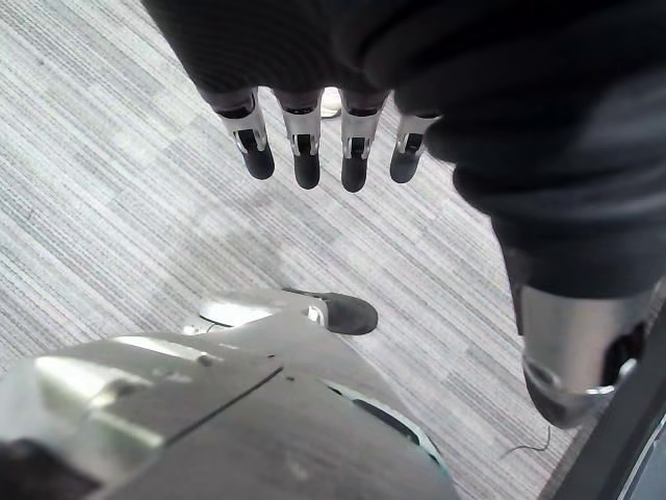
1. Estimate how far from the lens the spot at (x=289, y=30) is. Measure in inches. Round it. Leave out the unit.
3
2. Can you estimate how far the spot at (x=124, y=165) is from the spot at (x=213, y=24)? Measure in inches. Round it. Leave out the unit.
24
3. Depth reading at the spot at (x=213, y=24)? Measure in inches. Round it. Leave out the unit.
3
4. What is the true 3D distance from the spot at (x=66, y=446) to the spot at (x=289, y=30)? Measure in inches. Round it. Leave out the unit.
4
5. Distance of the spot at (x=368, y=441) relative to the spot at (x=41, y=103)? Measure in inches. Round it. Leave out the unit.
30
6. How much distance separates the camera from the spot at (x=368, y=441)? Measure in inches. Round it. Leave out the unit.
4
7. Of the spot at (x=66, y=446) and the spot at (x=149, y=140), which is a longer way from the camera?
spot at (x=149, y=140)
